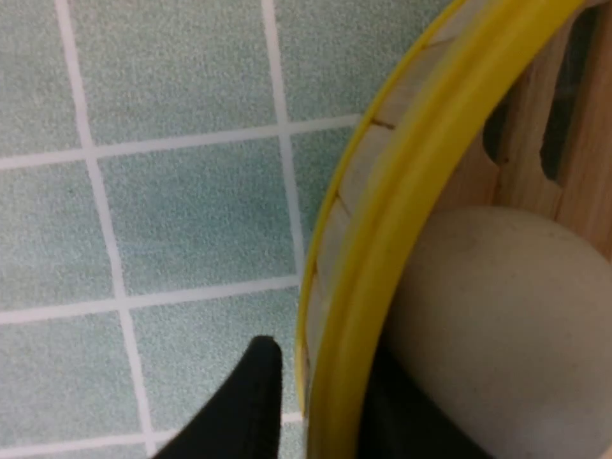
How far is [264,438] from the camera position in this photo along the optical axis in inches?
3.32

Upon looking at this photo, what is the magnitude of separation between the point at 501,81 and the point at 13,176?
113 mm

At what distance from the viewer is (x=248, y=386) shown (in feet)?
0.302

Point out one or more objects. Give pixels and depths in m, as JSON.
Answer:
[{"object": "steamer", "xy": [414, 191], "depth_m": 0.077}]

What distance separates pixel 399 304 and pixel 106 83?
0.277 ft

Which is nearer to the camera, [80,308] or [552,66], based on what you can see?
[552,66]

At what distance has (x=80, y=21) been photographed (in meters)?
0.131

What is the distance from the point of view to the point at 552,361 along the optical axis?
98mm

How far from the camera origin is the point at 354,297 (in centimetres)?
8.1

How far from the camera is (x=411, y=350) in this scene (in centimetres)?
10.0

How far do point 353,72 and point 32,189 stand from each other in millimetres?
81

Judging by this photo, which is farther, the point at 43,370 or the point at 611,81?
the point at 43,370

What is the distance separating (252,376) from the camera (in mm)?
95

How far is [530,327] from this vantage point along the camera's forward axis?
0.322 feet

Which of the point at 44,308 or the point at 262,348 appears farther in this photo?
the point at 44,308

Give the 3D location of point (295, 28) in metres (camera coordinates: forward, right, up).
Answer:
(0.132, -0.002, 0.046)

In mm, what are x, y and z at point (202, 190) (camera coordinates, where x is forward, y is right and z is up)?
(139, -25, 9)
